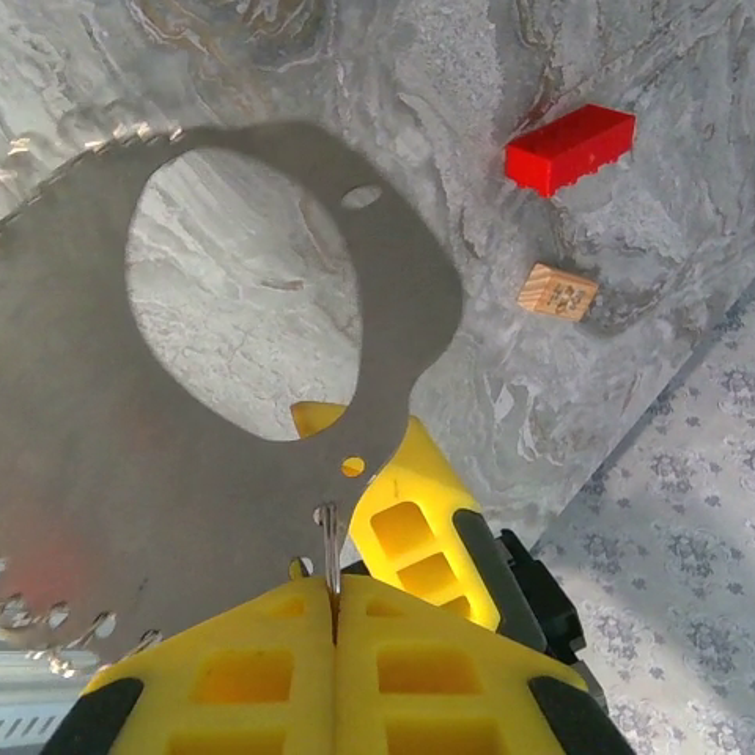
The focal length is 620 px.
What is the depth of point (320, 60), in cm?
25.4
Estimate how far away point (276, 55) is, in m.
0.243
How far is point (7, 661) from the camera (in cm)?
34.2
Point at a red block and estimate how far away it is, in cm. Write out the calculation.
Location: (549, 158)
Opposite edges: (512, 178), (630, 115)
Size in pixels = √((630 - 512)² + (178 - 115)²) = 134 px
Real size ≈ 6.9 cm
Depth = focal length · real size / size in pixels = 620 · 6.9 / 134 = 31.9 cm
